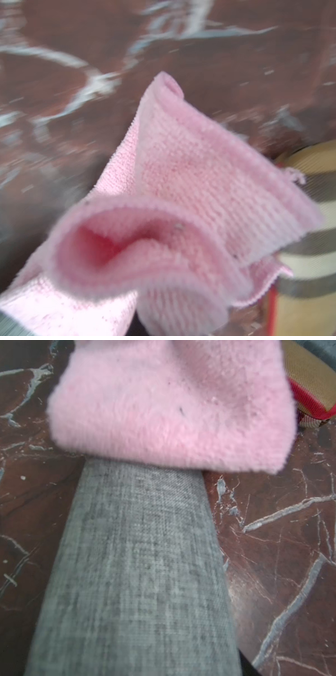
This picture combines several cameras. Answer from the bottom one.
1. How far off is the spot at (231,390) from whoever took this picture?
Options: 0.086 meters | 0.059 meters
0.086 meters
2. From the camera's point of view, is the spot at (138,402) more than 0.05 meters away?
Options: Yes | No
Yes
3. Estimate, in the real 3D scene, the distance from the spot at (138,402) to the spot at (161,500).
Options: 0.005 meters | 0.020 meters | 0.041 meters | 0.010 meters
0.041 meters
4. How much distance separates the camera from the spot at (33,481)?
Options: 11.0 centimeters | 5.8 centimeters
11.0 centimeters
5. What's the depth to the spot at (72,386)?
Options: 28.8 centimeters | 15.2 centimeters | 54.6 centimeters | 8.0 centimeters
8.0 centimeters
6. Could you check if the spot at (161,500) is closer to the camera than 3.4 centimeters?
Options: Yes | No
No
